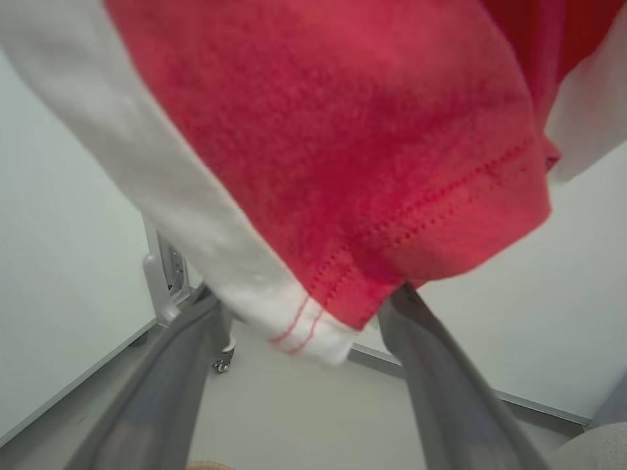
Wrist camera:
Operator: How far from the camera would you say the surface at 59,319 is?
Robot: ~52.7 centimetres
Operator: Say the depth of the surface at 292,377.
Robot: ~73.4 centimetres
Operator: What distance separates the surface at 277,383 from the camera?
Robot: ~71.5 centimetres
